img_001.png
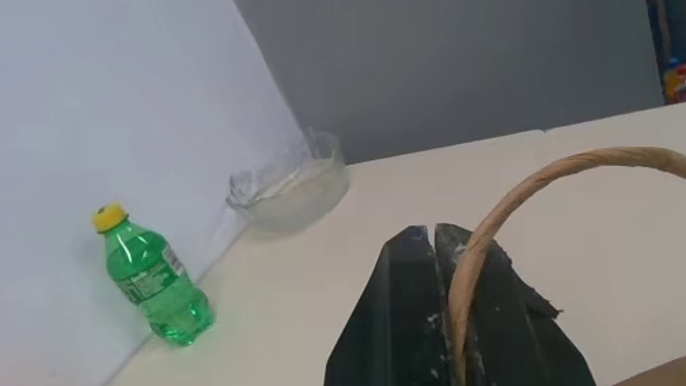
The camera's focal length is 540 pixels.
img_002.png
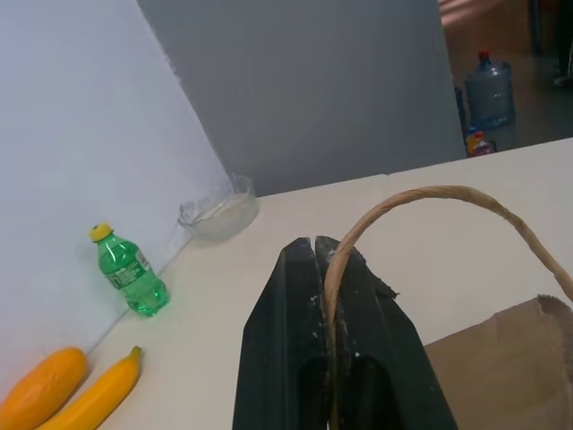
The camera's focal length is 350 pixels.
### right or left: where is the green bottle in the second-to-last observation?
left

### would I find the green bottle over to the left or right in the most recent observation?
left

